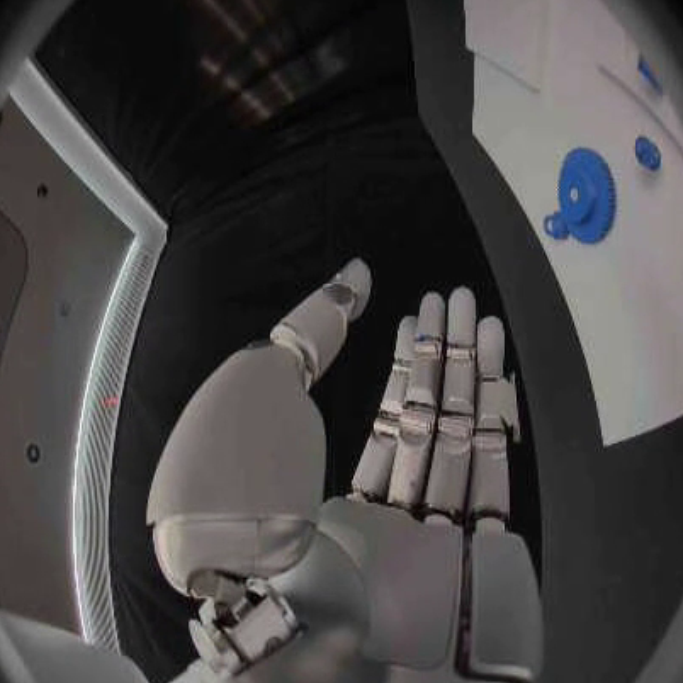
1. Is the spot at pixel column 350, row 172 less than 150 cm out from the lens?
Yes
2. Checking: how far is the spot at pixel column 362, row 218 from my camera right now? Roughly is fine.
I'd say 82 cm.
3. Tell me: the spot at pixel column 279, row 286 or the spot at pixel column 471, row 197, which is nearer the camera?
The spot at pixel column 471, row 197 is nearer.
4. Tell me the distance from the viewpoint to the spot at pixel column 158, row 284. Roughly is fine.
Roughly 120 cm.
5. Tell me how far it is between the spot at pixel column 524, row 216 and the spot at pixel column 471, row 197. Roughly is fine.
20 cm
6. Which one is deeper in the image, the spot at pixel column 250, row 180 or the spot at pixel column 524, row 216?
It would be the spot at pixel column 250, row 180.
